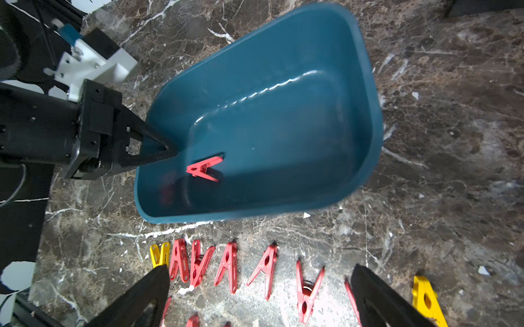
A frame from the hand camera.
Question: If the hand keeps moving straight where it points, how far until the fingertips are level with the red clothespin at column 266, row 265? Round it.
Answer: 8 centimetres.

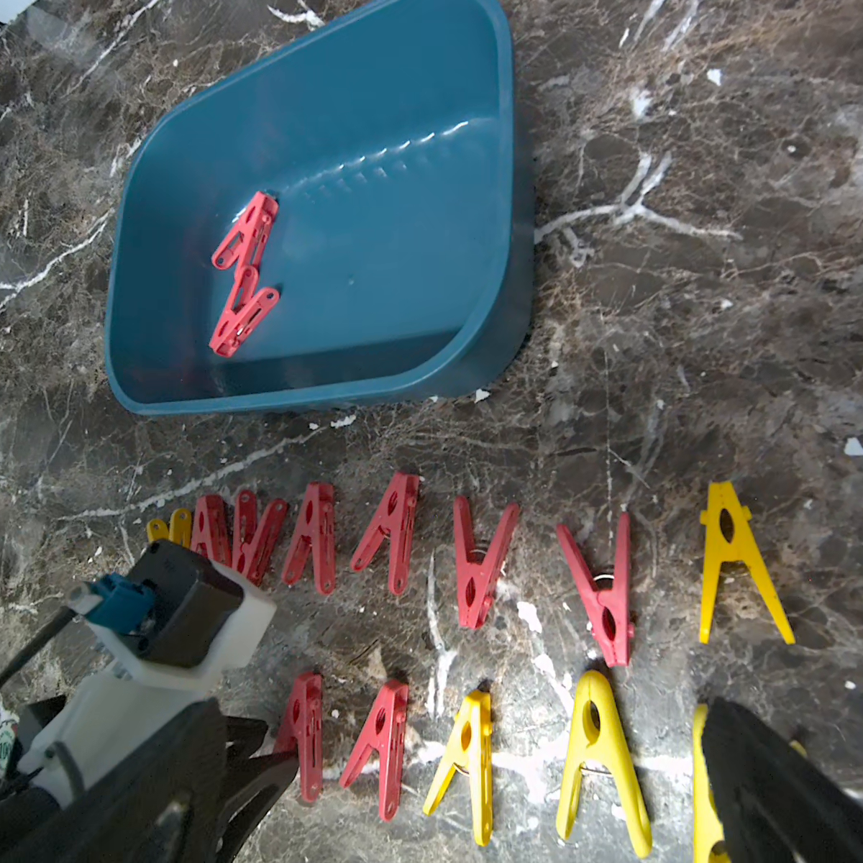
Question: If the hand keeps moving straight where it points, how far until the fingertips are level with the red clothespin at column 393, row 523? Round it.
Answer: 14 centimetres.

